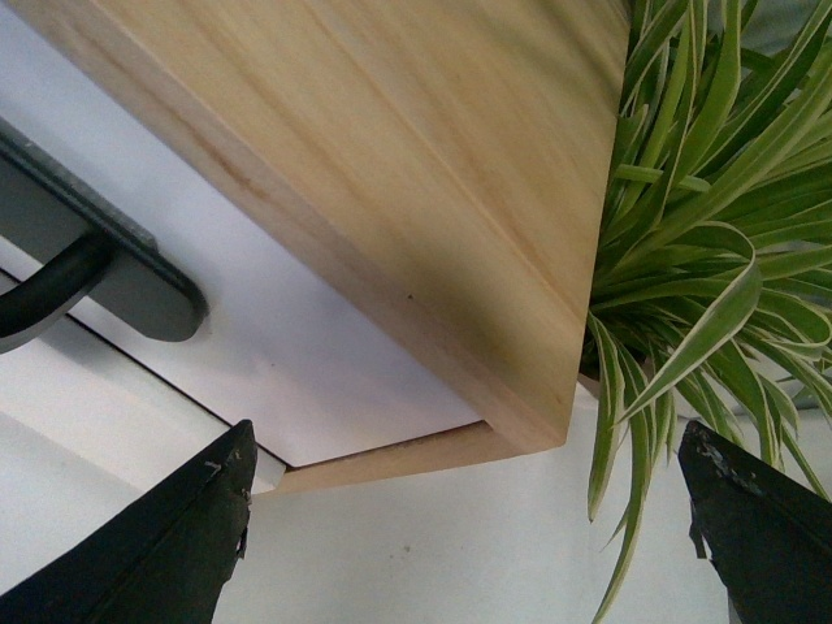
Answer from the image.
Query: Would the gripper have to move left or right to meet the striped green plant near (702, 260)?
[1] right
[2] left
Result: [1]
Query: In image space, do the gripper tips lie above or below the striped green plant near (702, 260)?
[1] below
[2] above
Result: [1]
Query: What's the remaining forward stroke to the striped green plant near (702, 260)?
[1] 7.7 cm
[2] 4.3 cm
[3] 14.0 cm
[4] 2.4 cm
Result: [3]
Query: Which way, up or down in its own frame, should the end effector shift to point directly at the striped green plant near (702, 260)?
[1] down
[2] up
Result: [1]
